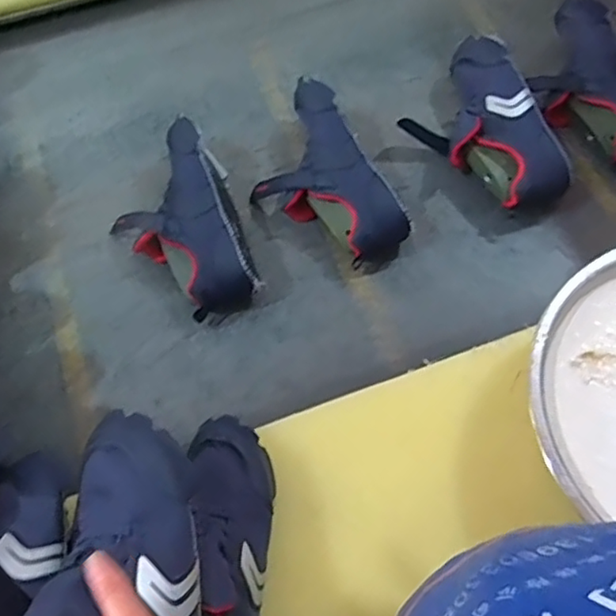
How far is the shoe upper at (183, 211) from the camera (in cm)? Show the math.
Endpoints: (179, 117), (201, 321)
Actual size ≈ 26.0 cm
Size in pixels = sqrt((201 - 179)^2 + (321 - 117)^2) = 205 px
Focal length ≈ 610 px
Depth = focal length * actual size / size in pixels = 610 * 26.0 / 205 = 77.4 cm
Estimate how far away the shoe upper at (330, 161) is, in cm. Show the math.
Endpoints: (301, 77), (357, 266)
Actual size ≈ 25.8 cm
Size in pixels = sqrt((357 - 301)^2 + (266 - 77)^2) = 197 px
Depth = focal length * actual size / size in pixels = 610 * 25.8 / 197 = 79.9 cm
